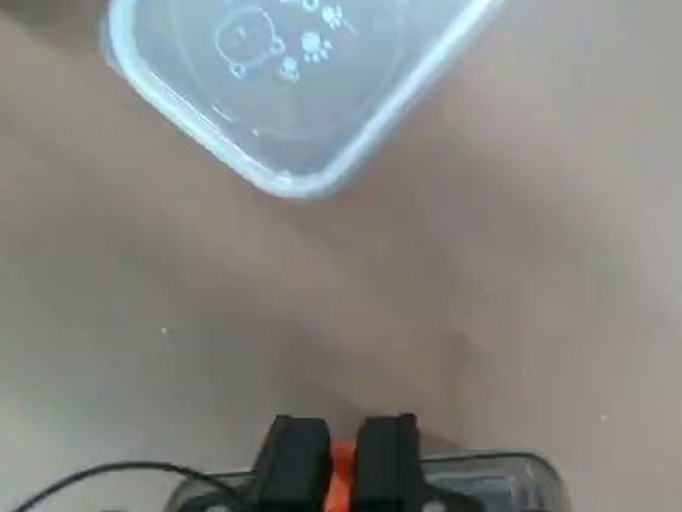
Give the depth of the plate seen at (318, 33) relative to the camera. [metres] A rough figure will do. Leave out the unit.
0.23
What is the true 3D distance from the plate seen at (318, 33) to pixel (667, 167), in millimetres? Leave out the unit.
153
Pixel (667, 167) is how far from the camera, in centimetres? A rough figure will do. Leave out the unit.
23
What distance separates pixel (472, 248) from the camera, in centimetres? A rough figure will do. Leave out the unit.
26
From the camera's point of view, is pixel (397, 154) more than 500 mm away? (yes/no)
no
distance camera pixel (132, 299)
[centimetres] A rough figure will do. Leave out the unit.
29
